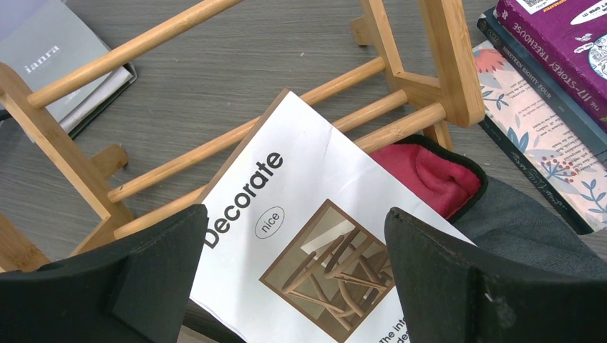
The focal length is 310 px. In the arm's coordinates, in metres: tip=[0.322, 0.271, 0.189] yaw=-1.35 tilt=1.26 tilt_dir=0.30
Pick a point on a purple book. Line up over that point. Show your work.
Purple book: pixel (557, 26)
Where the gripper would land: (319, 236)
Error right in the picture ≈ 0.204 m
Error up in the picture ≈ 0.174 m
Picture right, in the arm's axes = (cos(yaw), sin(yaw)) = (cos(-1.35), sin(-1.35)) = (0.219, -0.976)
Picture up, in the arm's axes = (-sin(yaw), cos(yaw)) = (0.976, 0.219)
Move = error right * picture right + error up * picture up = 0.204 * (0.219, -0.976) + 0.174 * (0.976, 0.219) = (0.214, -0.161) m
Goal = tip + move = (0.322, 0.271) + (0.214, -0.161) = (0.536, 0.110) m
Length of the move = sqrt(0.214^2 + (-0.161)^2) = 0.268 m
Lined up before moving (within 0.02 m)? 0.268 >= 0.02, so no
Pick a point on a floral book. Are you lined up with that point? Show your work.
Floral book: pixel (530, 132)
Where the gripper would land: (319, 236)
Error right in the picture ≈ 0.183 m
Error up in the picture ≈ 0.099 m
Picture right, in the arm's axes = (cos(yaw), sin(yaw)) = (cos(-1.35), sin(-1.35)) = (0.219, -0.976)
Picture up, in the arm's axes = (-sin(yaw), cos(yaw)) = (0.976, 0.219)
Move = error right * picture right + error up * picture up = 0.183 * (0.219, -0.976) + 0.099 * (0.976, 0.219) = (0.137, -0.157) m
Goal = tip + move = (0.322, 0.271) + (0.137, -0.157) = (0.459, 0.114) m
Length of the move = sqrt(0.137^2 + (-0.157)^2) = 0.208 m
Lined up (within 0.02 m)? 0.208 >= 0.02, so no
